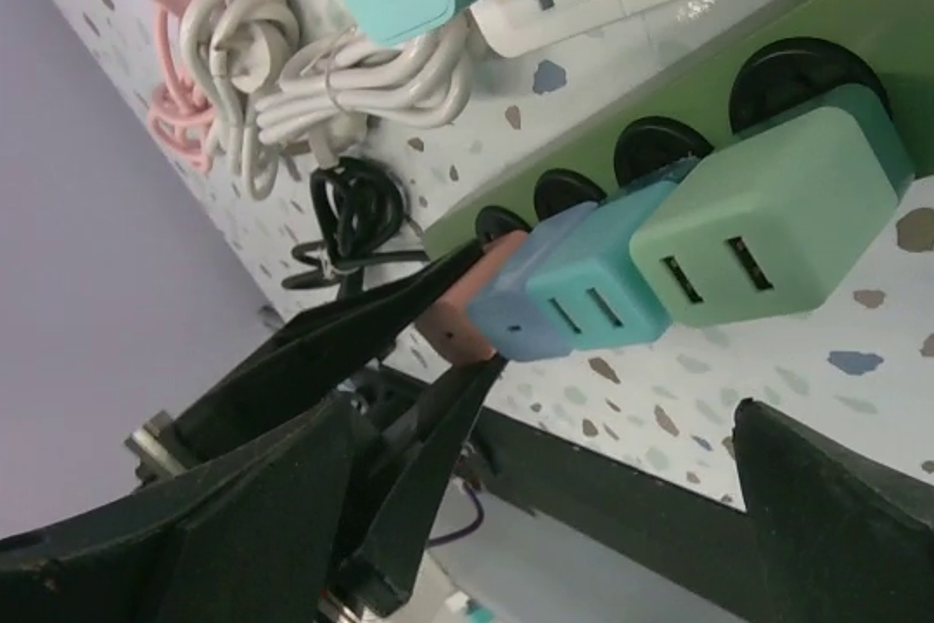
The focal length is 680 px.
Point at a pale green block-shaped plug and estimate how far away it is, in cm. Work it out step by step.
Location: (760, 234)
Edge pixels: (652, 286), (884, 170)
Apparent size = √((884 − 652)² + (286 − 170)²) = 259 px
True size ≈ 5.0 cm
Depth = focal length × true size ÷ apparent size = 680 × 5.0 ÷ 259 = 13.1 cm
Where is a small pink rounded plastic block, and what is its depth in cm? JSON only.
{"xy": [443, 326], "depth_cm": 24.2}
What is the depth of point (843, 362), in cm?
23.7
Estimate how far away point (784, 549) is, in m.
0.117
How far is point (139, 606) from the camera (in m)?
0.072
